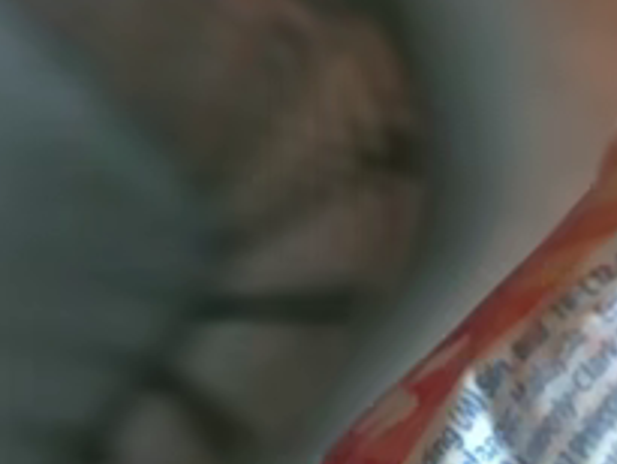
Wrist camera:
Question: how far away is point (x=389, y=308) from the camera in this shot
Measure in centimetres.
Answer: 45.0 cm

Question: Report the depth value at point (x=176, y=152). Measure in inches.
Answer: 17.7 in

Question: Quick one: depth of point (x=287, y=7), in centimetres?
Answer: 46.5 cm

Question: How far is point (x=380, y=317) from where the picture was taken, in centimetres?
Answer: 44.9 cm

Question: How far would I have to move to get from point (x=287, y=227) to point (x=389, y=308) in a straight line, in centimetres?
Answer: 6.0 cm

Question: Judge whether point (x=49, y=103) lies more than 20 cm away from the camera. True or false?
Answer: true

